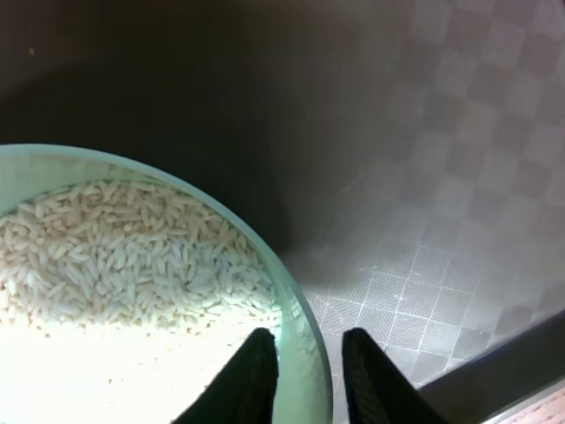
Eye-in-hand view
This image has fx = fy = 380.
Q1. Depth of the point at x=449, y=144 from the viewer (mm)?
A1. 116

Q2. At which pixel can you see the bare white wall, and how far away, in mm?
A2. Can't see any bare white wall

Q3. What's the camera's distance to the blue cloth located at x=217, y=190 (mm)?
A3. Not in the image

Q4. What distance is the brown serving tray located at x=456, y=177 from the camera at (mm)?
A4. 118

